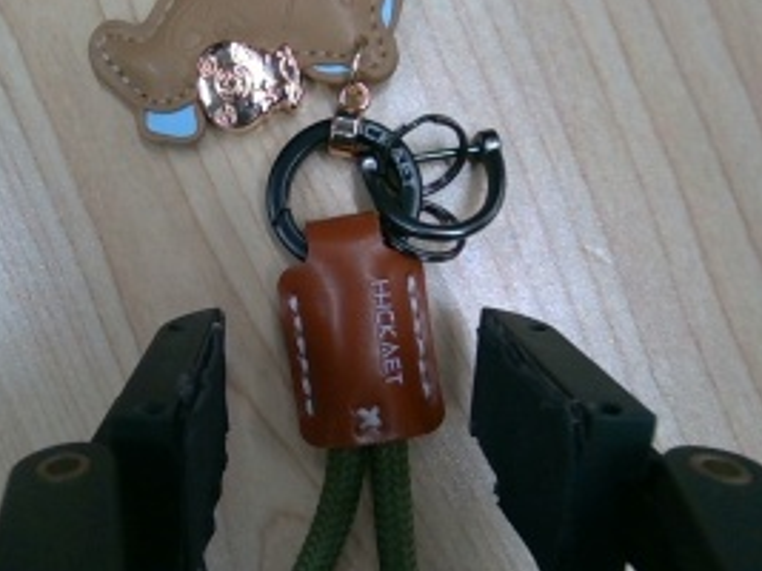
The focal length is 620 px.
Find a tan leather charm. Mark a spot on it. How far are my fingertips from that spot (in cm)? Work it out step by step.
Where the fingertips would meet: at (347, 358), depth ~ 11.2 cm
Tan leather charm: at (352, 292), depth ~ 10.5 cm
Forward = object depth - fingertip depth = 10.5 - 11.2 = -0.7 cm
Right of the fingertips ~ 0.0 cm
Down from the fingertips ~ -1.1 cm
Straight-line distance = sqrt(forward**2 + right**2 + down**2) = sqrt((-0.7)**2 + 0.0**2 + (-1.1)**2) = 1.3 cm
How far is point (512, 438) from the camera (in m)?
0.080
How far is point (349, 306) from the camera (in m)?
0.105
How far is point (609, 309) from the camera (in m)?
0.116
